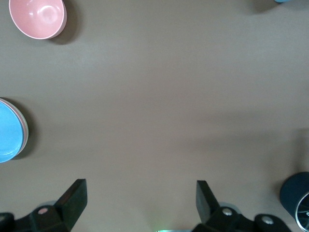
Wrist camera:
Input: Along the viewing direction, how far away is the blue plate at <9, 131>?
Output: Approximately 57.0 centimeters.
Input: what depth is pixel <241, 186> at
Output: Approximately 60.9 centimeters.
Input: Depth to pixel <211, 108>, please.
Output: Approximately 55.4 centimeters.
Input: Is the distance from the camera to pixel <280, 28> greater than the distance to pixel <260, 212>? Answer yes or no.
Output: No.
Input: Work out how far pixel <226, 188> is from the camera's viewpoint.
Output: Approximately 61.1 centimeters.
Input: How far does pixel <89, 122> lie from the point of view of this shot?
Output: Approximately 57.1 centimeters.
